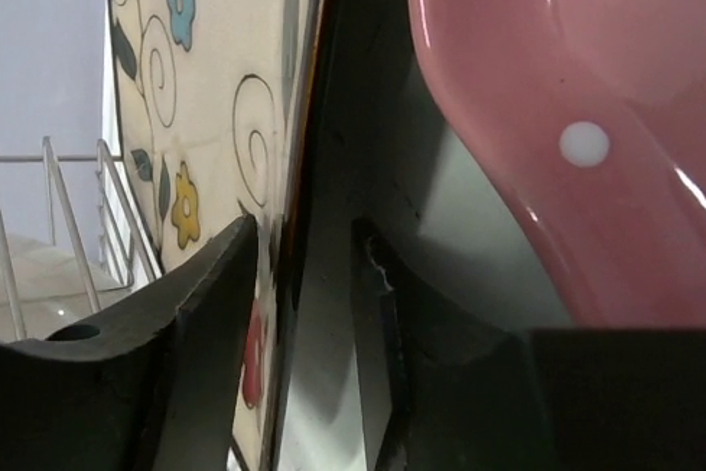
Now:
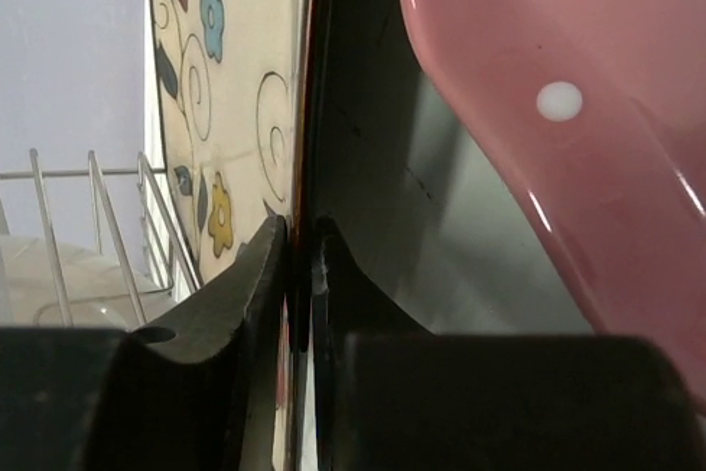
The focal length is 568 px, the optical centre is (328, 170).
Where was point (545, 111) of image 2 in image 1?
[568, 155]
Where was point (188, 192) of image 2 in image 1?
[147, 178]
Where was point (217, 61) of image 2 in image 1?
[185, 49]
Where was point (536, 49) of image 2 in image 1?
[559, 84]
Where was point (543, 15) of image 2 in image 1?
[568, 46]
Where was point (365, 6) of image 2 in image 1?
[355, 8]
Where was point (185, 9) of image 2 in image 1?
out of view
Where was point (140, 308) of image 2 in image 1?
[97, 306]
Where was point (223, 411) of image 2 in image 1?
on the gripper
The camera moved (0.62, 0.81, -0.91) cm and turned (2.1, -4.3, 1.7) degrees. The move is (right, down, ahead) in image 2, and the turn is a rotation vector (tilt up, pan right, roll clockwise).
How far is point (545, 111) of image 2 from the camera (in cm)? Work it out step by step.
Same point in image 1: (568, 155)
Lens distortion: small
With the camera's turn undone = (568, 155) rotated by (-2.1, 4.3, -1.7) degrees = (620, 168)
Parallax in x = 620 − 545 = 75 px
Pixels from centre = 620 − 328 = 292 px
Depth = (focal length × move right − pixels from centre × move ahead) / parallax = (568 × 0.62 − 292 × (-0.91)) / 75 = (352.16 − (-265.72)) / 75 = 617.88 / 75 = 8.2 cm
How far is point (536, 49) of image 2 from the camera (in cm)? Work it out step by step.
Same point in image 1: (559, 84)
Lens distortion: small
With the camera's turn undone = (559, 84) rotated by (-2.1, 4.3, -1.7) degrees = (607, 95)
Parallax in x = 607 − 536 = 71 px
Pixels from centre = 607 − 328 = 279 px
Depth = (focal length × move right − pixels from centre × move ahead) / parallax = (568 × 0.62 − 279 × (-0.91)) / 71 = (352.16 − (-253.89)) / 71 = 606.05 / 71 = 8.5 cm
